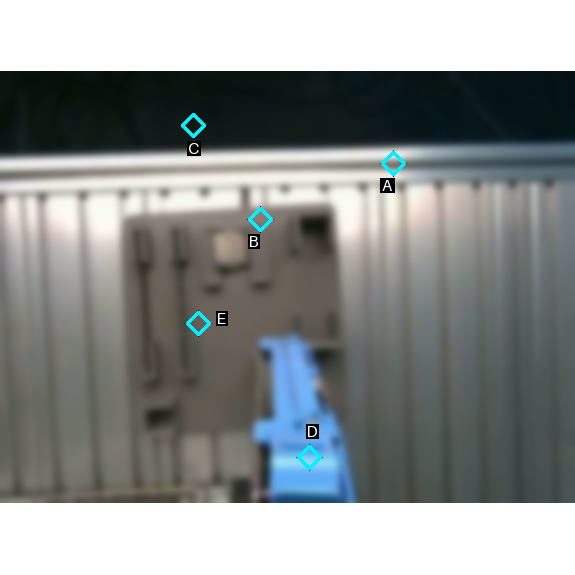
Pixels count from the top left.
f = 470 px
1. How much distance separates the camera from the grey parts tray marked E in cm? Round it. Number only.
46
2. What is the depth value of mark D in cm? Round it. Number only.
11
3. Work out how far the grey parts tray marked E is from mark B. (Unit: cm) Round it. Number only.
12
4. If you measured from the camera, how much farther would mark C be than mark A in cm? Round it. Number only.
82
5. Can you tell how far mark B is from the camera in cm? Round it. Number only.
47
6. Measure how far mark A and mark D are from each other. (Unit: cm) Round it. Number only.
43
